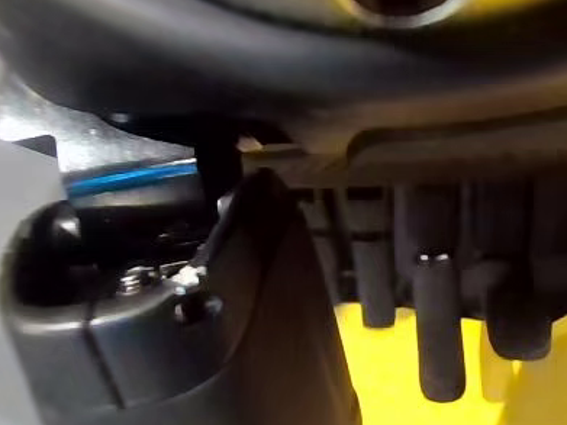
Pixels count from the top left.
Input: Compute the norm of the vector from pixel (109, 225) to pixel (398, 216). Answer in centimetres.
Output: 6.4 cm
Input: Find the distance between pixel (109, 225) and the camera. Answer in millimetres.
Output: 67 mm
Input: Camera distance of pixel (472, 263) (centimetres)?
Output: 10.1 cm
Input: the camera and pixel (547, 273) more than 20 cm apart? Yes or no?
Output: no
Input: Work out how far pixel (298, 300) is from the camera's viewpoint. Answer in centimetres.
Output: 6.9 cm
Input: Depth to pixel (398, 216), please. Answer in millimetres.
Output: 105 mm
